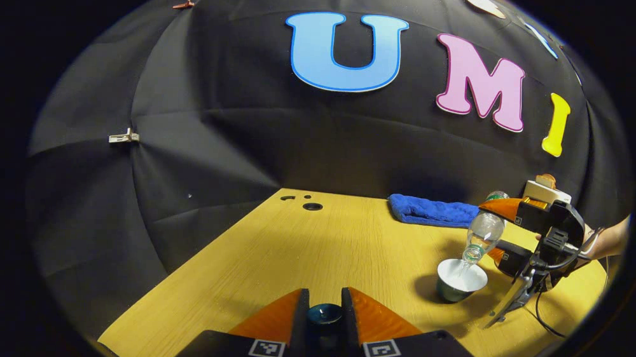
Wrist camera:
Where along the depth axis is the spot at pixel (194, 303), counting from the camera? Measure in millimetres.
175 mm.
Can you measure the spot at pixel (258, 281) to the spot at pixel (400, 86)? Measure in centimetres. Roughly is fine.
60 cm.
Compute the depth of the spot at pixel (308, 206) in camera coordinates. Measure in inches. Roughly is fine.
24 in.
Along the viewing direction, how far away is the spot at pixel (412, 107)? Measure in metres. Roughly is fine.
0.51 m.
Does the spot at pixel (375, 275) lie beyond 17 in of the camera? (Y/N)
N.
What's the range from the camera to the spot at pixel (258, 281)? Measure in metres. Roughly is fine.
0.25 m.
